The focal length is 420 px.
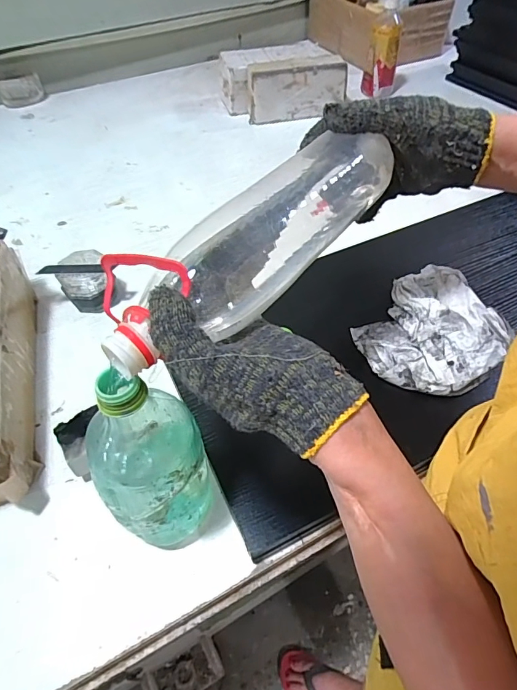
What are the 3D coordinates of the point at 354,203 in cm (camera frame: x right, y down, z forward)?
(8.3, -12.3, 36.4)

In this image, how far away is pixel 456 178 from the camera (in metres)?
0.353

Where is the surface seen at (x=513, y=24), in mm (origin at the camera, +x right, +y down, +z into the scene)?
(502, -631, 822)

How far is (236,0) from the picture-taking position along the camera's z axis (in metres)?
1.136

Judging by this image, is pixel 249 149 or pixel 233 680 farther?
pixel 233 680

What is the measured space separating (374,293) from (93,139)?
2.342ft

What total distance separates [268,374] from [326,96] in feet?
2.783

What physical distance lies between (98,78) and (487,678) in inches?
52.14

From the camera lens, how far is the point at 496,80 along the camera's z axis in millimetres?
900

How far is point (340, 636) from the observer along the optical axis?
1.083m

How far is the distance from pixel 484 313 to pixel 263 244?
0.281 m

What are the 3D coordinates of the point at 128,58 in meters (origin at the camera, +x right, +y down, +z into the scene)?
(-0.331, -0.729, 1.076)

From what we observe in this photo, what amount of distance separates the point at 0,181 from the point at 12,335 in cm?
50.3

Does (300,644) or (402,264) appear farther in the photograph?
(300,644)

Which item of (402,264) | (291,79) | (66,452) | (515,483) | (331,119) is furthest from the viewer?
(291,79)

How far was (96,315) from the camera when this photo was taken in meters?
0.580

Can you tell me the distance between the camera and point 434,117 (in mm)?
322

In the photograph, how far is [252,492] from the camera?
40.5 centimetres

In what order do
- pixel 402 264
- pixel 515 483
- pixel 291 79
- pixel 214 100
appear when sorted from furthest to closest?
pixel 214 100
pixel 291 79
pixel 402 264
pixel 515 483

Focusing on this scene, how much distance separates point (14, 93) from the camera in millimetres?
1036

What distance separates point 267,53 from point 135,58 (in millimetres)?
390

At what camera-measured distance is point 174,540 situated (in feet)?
1.236

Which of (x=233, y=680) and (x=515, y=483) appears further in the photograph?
(x=233, y=680)
